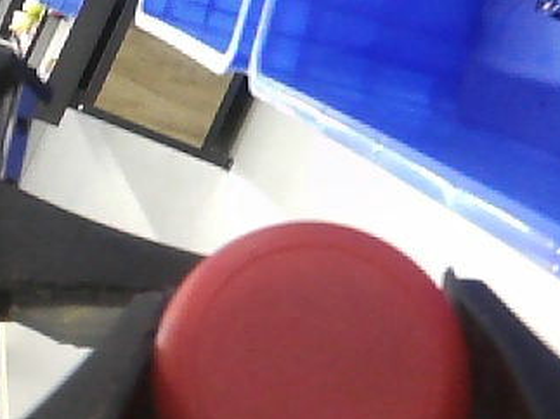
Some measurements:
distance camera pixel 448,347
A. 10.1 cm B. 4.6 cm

A. 10.1 cm

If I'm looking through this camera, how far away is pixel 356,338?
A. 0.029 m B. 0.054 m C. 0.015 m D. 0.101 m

D. 0.101 m

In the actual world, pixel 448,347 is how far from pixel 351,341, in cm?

1.1 cm

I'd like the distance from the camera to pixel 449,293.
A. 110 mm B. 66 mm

A. 110 mm

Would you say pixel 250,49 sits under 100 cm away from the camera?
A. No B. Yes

B. Yes

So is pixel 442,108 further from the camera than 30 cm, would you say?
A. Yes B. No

A. Yes

